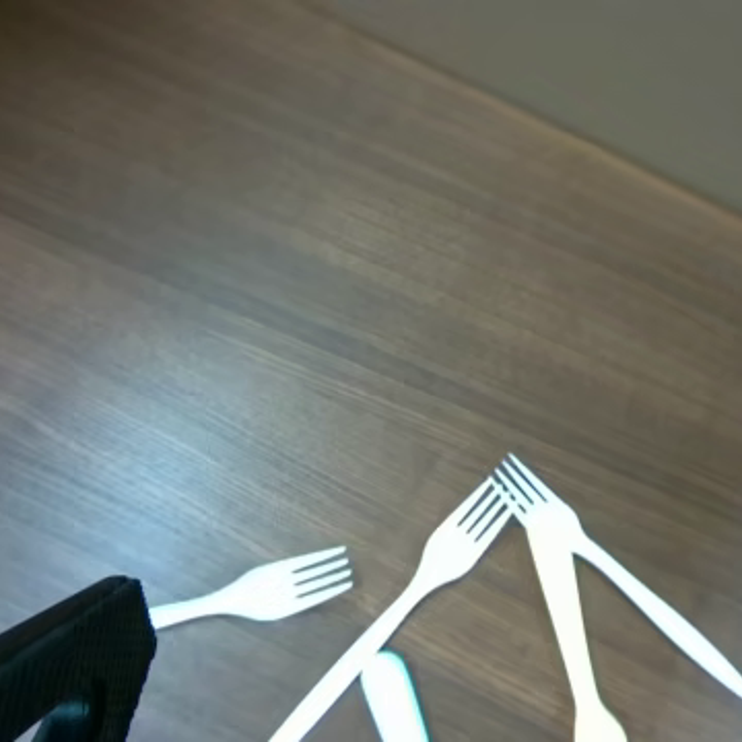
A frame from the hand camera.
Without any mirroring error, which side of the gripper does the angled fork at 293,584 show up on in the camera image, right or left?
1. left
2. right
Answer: 1. left
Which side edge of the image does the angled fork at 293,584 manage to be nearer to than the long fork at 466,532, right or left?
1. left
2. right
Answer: 1. left
